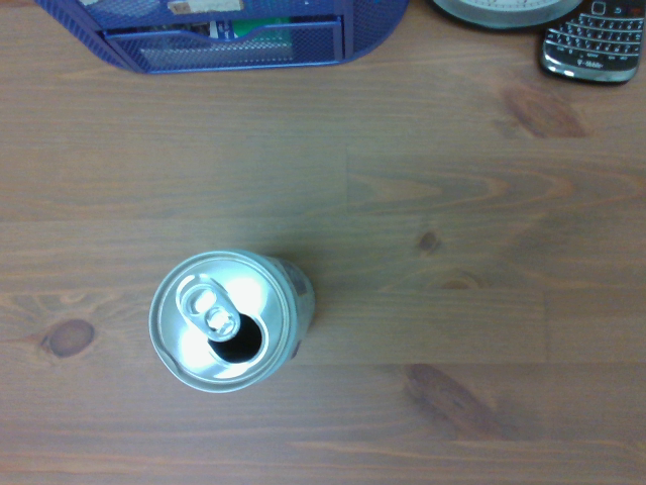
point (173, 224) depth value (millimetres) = 389
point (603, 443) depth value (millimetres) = 368
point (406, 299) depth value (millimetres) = 380
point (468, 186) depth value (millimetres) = 382
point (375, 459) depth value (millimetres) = 372
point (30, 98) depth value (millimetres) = 396
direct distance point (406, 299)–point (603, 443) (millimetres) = 143
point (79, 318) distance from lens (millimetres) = 387
